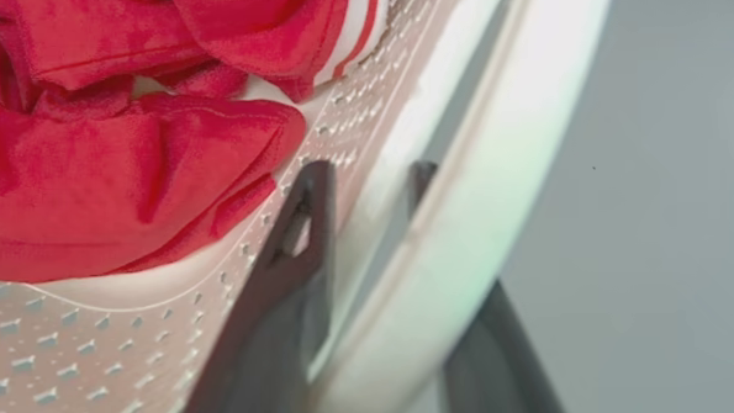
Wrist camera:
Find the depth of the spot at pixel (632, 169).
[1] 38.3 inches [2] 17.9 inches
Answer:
2
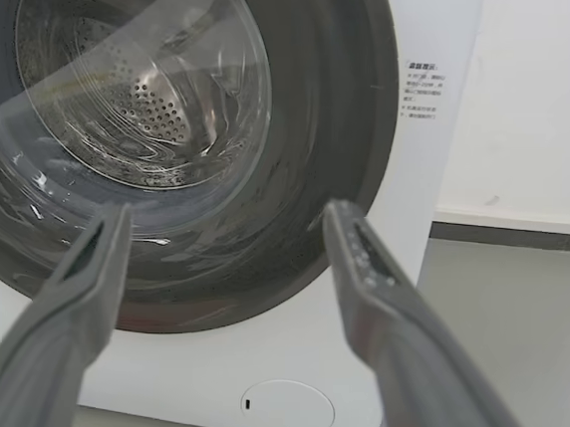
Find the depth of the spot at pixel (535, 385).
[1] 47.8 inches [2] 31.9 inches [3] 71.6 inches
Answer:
2
